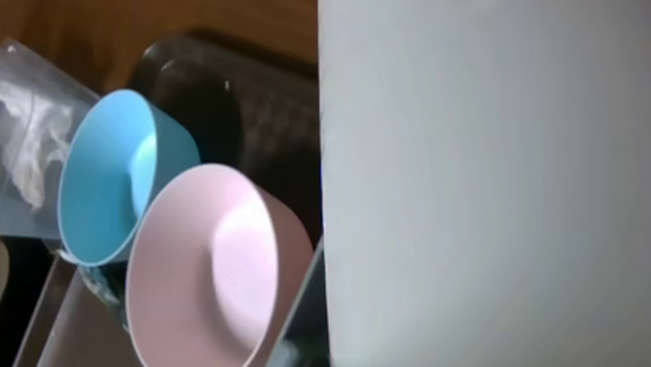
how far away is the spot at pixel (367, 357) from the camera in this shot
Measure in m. Roughly 0.070 meters from the viewpoint.
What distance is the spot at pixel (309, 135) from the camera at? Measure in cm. Approximately 29.6 centimeters.
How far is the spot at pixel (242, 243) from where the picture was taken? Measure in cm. 30.6 centimeters or so.
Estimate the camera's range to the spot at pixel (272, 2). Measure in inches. Close to 13.7 inches.
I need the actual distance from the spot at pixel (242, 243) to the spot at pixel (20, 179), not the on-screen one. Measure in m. About 0.241 meters.
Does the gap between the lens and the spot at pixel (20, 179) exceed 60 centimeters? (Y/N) N
